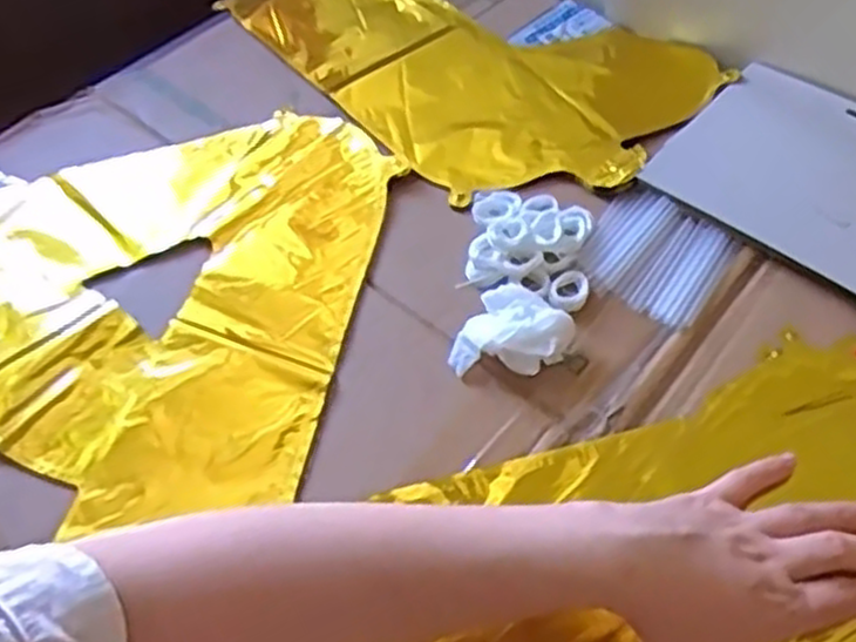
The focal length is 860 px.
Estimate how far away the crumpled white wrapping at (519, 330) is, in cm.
48.9
